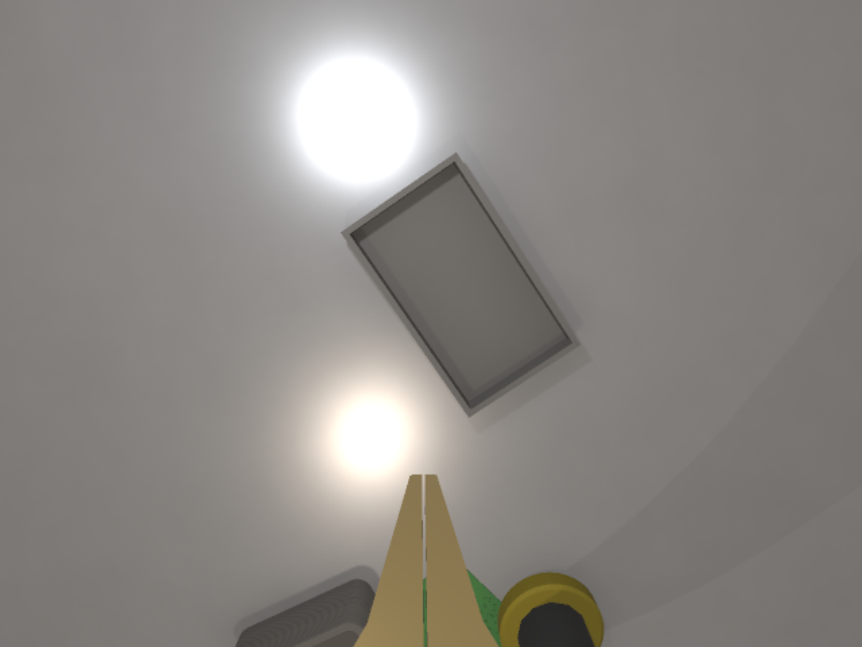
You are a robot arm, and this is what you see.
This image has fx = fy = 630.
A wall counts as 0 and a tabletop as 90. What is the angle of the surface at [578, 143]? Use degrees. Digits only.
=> 90
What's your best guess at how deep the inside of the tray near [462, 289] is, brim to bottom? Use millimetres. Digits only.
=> 22
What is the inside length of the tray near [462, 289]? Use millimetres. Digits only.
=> 166
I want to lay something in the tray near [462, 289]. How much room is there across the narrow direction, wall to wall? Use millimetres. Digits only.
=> 95
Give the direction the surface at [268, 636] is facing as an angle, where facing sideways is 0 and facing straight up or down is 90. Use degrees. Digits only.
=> 0
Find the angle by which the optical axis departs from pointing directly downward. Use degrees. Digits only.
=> 9
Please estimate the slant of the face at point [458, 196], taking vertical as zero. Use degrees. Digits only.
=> 90
